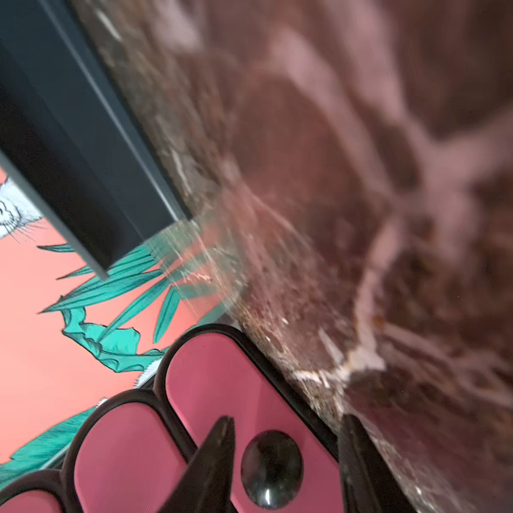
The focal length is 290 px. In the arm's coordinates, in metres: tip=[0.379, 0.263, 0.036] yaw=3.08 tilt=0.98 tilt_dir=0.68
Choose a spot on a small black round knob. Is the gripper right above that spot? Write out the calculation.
Small black round knob: at (271, 458)
Going straight down, the gripper lands at: (329, 379)
Gap right in the image ≈ 0.003 m
Gap up in the image ≈ -0.050 m
Image right, in the arm's axes = (cos(yaw), sin(yaw)) = (cos(3.08), sin(3.08)) = (-0.998, 0.062)
Image up, in the arm's axes = (-sin(yaw), cos(yaw)) = (-0.062, -0.998)
Move = gap right × image right + gap up × image up = 0.003 × (-0.998, 0.062) + (-0.050) × (-0.062, -0.998) = (0.000, 0.050) m
New position = tip + move = (0.379, 0.263) + (0.000, 0.050) = (0.379, 0.313) m
Length of the move = √(0.000² + 0.050²) = 0.050 m
Lined up (within 0.02 m)? 0.050 ≥ 0.02, so no
